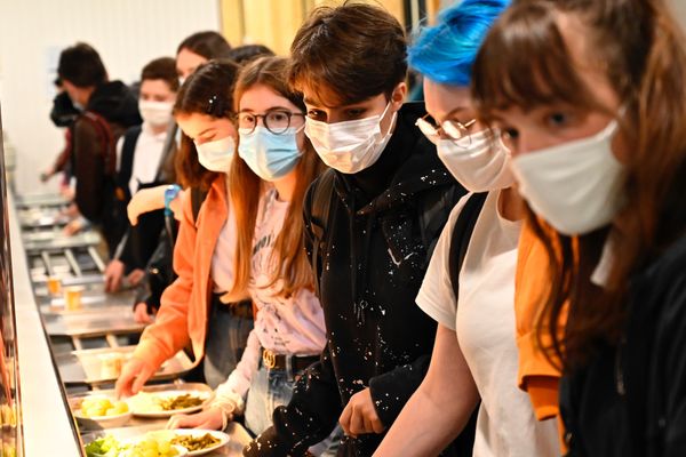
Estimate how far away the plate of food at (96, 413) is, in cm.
329.5
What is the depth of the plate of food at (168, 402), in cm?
344.3
